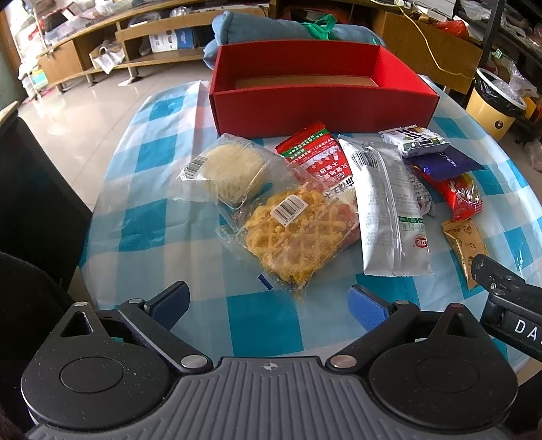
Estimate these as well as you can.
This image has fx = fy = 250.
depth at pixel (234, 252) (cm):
21.6
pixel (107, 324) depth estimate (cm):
7.8
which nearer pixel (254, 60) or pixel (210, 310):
pixel (210, 310)
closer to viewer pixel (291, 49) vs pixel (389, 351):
pixel (389, 351)
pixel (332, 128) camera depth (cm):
28.1
